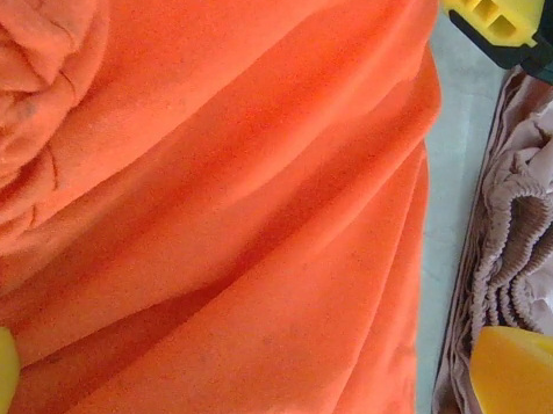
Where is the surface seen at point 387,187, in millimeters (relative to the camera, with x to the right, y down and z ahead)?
(44, -8, 186)

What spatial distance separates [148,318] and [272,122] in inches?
2.46

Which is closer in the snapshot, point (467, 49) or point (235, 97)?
point (235, 97)

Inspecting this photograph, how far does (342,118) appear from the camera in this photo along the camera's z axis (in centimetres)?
15.9

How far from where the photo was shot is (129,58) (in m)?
0.09

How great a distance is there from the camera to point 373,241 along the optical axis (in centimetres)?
17.4

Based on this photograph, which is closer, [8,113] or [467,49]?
[8,113]

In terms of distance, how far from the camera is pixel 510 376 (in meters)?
0.09

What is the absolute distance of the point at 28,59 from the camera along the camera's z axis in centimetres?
7.5

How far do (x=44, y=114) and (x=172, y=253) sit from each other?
4.5 cm

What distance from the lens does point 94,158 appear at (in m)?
0.09

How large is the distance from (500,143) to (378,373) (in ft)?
0.77

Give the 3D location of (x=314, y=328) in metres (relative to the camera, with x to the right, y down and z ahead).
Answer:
(0.011, 0.037, 0.142)

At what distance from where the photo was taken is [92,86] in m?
0.09

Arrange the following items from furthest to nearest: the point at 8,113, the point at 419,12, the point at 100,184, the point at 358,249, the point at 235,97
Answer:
the point at 419,12 > the point at 358,249 > the point at 235,97 > the point at 100,184 > the point at 8,113

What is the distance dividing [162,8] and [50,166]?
0.140ft

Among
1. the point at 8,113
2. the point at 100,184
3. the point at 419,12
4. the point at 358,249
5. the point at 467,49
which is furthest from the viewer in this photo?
the point at 467,49

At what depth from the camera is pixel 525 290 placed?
1.214 feet

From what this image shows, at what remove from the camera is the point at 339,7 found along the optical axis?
0.486 ft

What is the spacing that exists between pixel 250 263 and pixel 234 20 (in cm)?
6.5

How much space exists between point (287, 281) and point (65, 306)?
0.06m

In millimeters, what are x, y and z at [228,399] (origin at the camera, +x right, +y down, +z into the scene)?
(-12, 48, 116)
